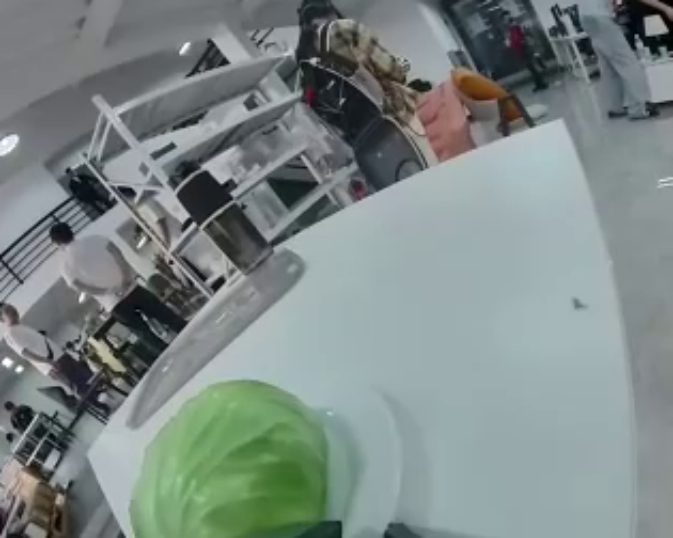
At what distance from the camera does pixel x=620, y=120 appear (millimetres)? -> around 2230 mm
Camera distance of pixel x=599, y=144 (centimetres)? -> around 207.1 cm
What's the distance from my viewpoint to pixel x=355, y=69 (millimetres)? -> around 1438 mm
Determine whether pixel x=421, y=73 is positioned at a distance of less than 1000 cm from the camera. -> yep
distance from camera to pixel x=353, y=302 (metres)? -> around 0.285 m
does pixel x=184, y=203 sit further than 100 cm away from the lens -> nope
